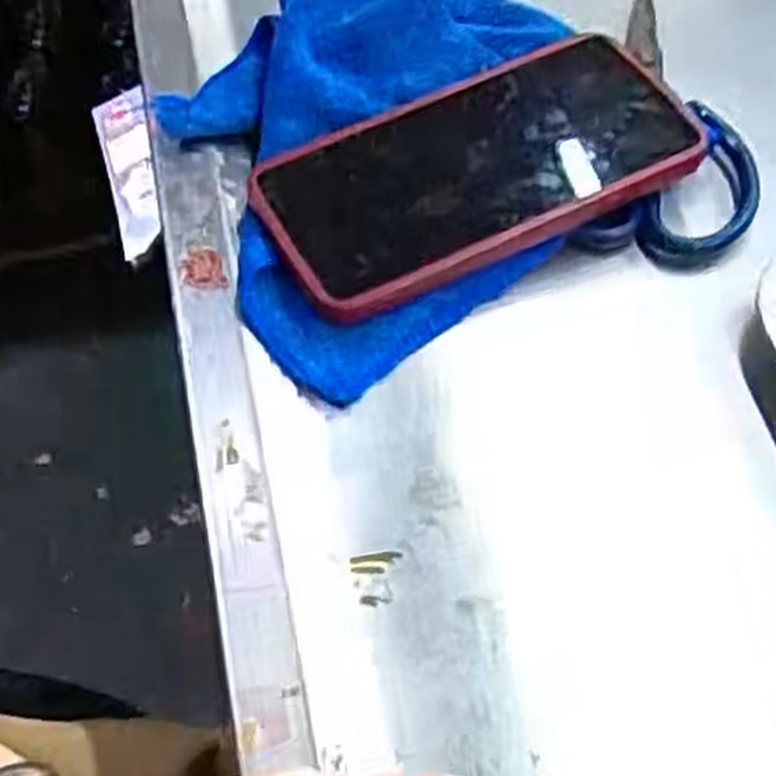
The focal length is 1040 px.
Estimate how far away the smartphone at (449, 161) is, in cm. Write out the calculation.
Edge pixels: (278, 254), (671, 86)
Physical size parallel to the image plane ≈ 16.4 cm
Apparent size = √((671 - 278)² + (254 - 86)²) = 427 px
Depth = focal length × physical size / apparent size = 1040 × 16.4 / 427 = 39.9 cm
